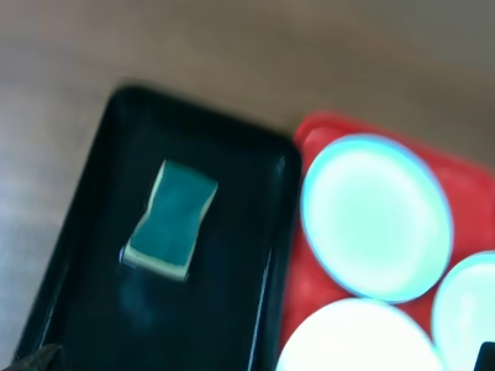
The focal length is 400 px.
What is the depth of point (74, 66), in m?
0.387
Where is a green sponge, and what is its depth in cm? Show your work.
Position in the image: (159, 246)
Edge pixels: (152, 270), (188, 167)
Size in pixels = sqrt((188 - 152)^2 + (270 - 167)^2) = 109 px
True size ≈ 9.6 cm
Distance = focal length * true size / size in pixels = 400 * 9.6 / 109 = 35.2 cm
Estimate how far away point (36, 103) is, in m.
0.364
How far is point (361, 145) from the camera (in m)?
0.460
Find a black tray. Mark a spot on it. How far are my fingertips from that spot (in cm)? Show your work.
Where the fingertips would meet: at (270, 365), depth ≈ 9.5 cm
Black tray: at (168, 340), depth ≈ 33.9 cm
Forward = object depth - fingertip depth = 33.9 - 9.5 = 24.4 cm
Right of the fingertips ≈ -8.9 cm
Down from the fingertips ≈ 6.5 cm
Distance = sqrt(forward^2 + right^2 + down^2) = sqrt(24.4^2 + (-8.9)^2 + 6.5^2) = 26.8 cm
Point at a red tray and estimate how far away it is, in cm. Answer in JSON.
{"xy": [475, 192], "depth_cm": 51.7}
